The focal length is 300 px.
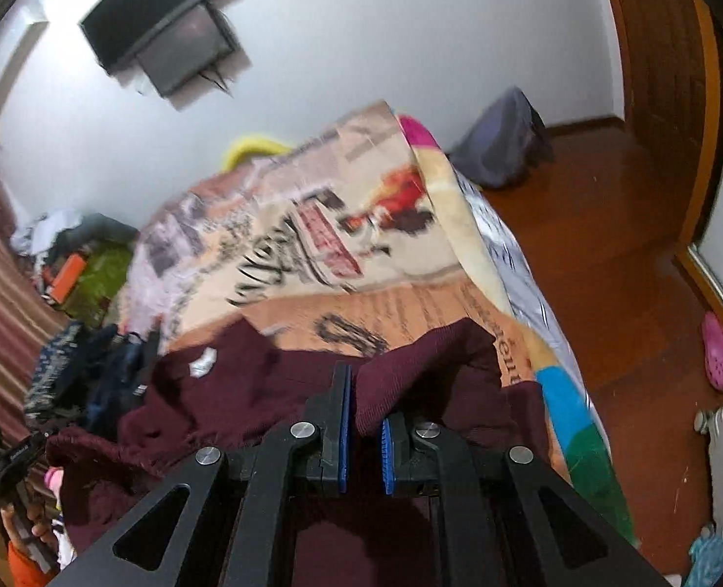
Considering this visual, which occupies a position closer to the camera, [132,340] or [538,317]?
[538,317]

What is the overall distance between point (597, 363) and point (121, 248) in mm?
2273

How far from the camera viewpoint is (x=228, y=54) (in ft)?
2.900

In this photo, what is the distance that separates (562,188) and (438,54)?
79.1 centimetres

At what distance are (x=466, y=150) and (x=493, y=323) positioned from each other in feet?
3.827

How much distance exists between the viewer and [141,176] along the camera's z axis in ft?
3.960

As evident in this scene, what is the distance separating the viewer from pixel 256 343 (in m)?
0.238

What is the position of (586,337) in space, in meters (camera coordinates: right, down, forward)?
(0.616, 0.118, 0.654)

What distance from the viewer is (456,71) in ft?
3.443

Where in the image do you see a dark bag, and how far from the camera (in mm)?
(505, 140), 1007 mm

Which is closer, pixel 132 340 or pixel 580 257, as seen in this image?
pixel 132 340

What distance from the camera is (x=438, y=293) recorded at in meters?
0.292

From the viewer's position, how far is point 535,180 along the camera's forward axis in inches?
43.38

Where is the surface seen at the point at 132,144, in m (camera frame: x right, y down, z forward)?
(-1.158, -0.765, 1.065)

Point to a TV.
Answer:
[162, 37]

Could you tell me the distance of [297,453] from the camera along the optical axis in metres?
0.067

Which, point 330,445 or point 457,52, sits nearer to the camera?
point 330,445

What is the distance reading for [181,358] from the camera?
0.302 metres

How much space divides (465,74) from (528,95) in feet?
1.223
